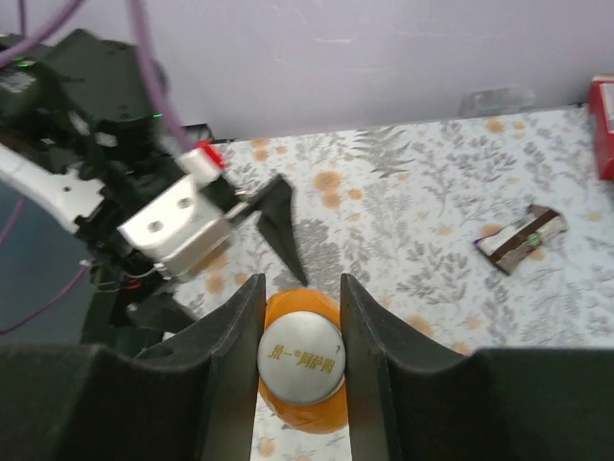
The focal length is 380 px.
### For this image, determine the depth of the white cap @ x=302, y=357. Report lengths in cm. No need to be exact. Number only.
12

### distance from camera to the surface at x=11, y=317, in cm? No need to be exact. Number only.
57

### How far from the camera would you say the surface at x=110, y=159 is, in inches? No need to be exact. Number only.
10

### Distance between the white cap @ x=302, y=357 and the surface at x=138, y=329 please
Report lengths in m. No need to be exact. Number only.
0.48

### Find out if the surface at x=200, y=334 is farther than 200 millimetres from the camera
no

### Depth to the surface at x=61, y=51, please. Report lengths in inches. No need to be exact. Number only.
8

